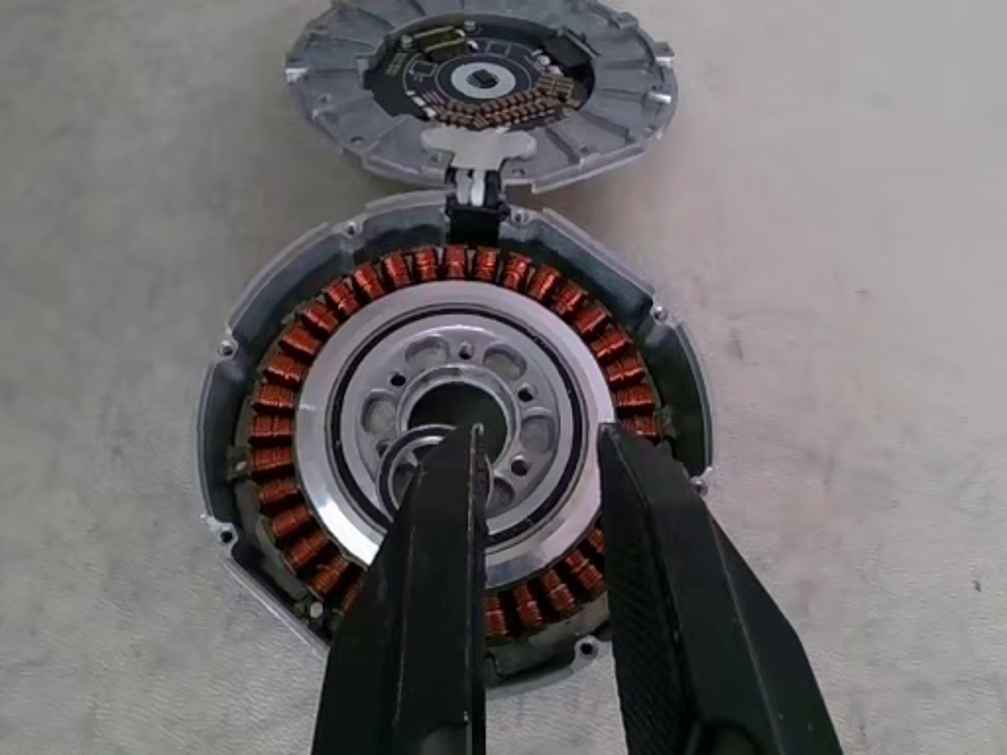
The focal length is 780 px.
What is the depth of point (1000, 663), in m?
0.15
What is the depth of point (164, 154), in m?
0.19
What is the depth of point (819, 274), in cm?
18.6
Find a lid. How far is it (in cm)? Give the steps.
Pixel: (461, 79)
Edges: (296, 99), (672, 60)
Span in the image = √((672 − 296)² + (99 − 60)²) = 378 px
Real span ≈ 8.9 cm
Distance = focal length × real span ÷ span in the image = 780 × 8.9 ÷ 378 = 18.4 cm
